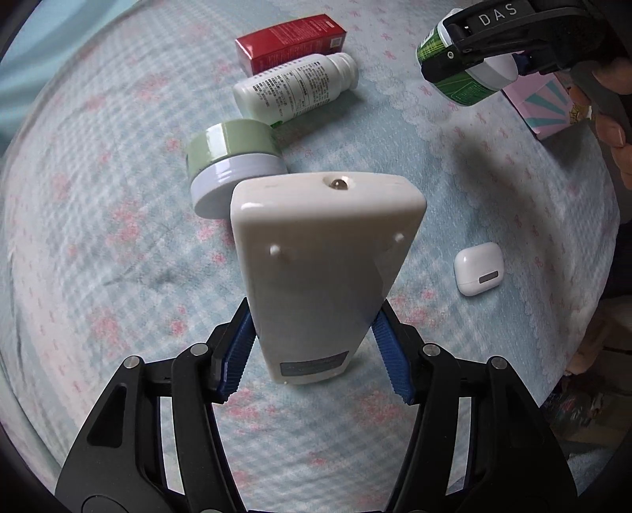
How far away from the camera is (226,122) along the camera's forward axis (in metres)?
0.128

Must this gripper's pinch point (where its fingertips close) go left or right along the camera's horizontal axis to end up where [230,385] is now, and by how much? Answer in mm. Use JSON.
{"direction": "left", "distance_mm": 29}

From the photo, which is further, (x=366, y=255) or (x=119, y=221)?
(x=119, y=221)

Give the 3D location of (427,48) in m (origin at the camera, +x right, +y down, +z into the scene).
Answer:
(0.081, -0.141, 0.121)

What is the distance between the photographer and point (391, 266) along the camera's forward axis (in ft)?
0.256

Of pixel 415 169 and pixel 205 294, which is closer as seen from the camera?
pixel 205 294

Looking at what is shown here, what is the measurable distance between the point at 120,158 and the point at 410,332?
11.08 inches

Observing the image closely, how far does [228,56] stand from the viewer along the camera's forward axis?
7.74 inches

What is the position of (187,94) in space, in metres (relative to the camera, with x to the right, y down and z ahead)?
(-0.132, -0.150, 0.189)

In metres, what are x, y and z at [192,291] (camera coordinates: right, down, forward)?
(-0.101, 0.040, 0.177)

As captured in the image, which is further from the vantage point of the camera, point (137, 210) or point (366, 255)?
point (137, 210)

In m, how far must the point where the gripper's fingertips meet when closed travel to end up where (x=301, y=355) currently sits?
0.029

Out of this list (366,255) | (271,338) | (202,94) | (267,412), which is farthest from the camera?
(202,94)

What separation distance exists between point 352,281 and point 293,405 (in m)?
0.157

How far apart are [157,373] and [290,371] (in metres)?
0.086

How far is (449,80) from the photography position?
0.410 feet

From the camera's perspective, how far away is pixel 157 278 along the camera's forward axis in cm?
17.5

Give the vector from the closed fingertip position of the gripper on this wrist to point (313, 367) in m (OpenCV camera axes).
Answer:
(-0.001, 0.039, 0.000)

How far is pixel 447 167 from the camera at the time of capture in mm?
205

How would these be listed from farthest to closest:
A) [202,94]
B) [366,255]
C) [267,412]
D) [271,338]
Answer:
[202,94], [267,412], [271,338], [366,255]

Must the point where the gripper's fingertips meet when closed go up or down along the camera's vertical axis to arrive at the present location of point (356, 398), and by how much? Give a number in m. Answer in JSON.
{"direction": "down", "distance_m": 0.097}

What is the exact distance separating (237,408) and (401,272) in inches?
7.18

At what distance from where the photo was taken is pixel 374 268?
0.076 meters

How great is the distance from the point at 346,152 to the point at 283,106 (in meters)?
0.066

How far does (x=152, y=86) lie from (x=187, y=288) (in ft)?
0.752

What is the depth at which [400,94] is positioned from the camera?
210 mm

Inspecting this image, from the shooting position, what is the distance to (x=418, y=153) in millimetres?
203
